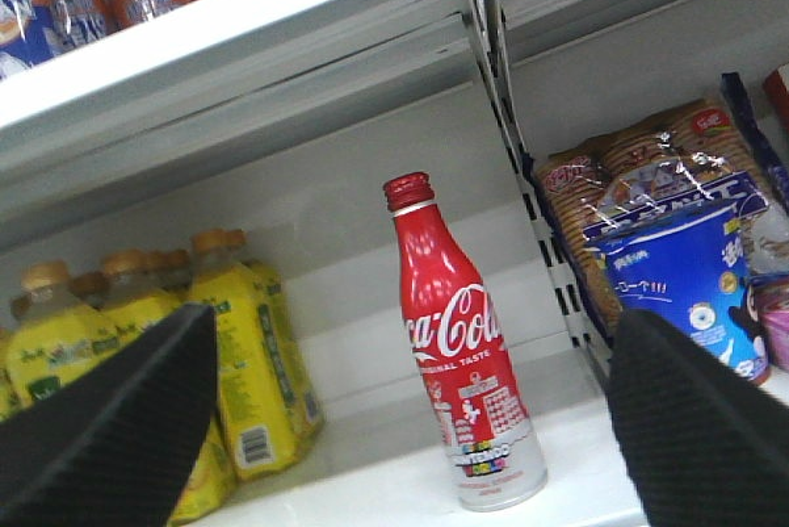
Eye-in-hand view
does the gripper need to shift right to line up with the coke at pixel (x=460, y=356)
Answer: Yep
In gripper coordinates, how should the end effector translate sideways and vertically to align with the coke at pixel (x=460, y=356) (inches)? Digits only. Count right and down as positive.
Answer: 0.9, 5.7
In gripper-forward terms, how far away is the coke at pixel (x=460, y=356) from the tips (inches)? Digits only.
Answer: 8.0
